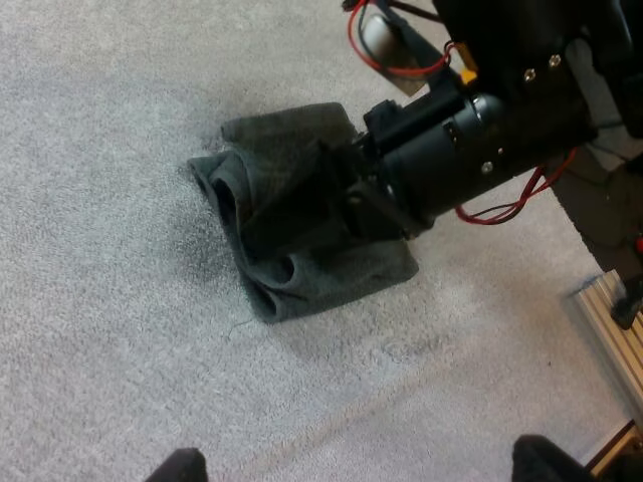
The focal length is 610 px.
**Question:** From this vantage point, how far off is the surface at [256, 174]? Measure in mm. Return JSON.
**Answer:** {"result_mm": 383}

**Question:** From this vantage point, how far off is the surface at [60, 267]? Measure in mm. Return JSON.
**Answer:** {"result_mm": 305}

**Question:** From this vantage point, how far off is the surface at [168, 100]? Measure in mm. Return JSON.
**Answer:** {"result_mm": 378}

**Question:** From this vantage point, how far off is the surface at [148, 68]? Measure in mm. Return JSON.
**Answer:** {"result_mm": 378}

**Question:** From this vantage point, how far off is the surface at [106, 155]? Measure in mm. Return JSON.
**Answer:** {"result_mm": 341}

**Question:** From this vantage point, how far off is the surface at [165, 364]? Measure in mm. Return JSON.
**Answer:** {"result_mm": 320}

